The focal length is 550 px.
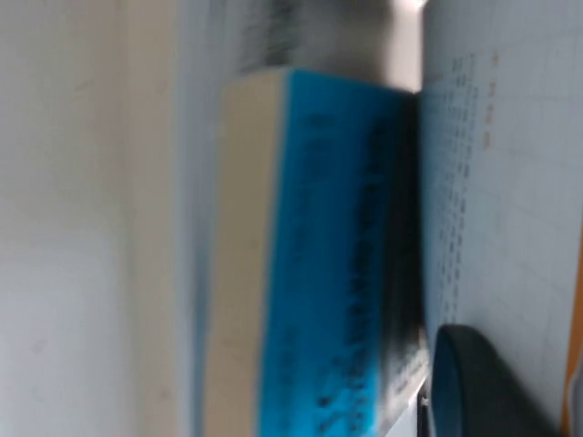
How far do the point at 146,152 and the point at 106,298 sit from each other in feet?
0.194

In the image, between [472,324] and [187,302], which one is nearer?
[472,324]

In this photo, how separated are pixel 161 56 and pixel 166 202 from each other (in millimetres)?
49

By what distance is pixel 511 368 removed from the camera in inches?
3.61

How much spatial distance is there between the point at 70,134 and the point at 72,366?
0.276 ft

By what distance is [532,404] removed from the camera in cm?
8.1

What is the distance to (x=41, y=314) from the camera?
19.0 centimetres

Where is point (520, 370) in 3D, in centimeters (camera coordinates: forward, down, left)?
(8.9, 2.3, -3.7)

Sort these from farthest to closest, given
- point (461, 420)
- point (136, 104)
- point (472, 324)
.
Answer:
point (136, 104)
point (472, 324)
point (461, 420)

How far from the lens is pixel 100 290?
21.0 cm

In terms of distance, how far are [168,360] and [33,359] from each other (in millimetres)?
49

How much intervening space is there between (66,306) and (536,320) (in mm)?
165

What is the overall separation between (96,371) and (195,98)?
11.2cm

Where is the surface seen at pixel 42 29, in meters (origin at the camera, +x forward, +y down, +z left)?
(0.177, -0.063, 0.078)

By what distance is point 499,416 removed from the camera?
7.7 cm

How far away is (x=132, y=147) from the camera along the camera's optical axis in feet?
0.684

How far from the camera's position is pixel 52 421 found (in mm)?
198

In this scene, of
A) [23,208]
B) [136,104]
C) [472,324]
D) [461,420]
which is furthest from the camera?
[136,104]

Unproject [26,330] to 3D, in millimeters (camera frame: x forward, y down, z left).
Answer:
(186, 35, 87)

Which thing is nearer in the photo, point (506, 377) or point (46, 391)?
point (506, 377)

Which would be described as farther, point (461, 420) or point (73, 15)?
point (73, 15)

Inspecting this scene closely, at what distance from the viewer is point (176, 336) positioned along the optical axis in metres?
0.209

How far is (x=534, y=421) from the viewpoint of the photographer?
7.6 centimetres
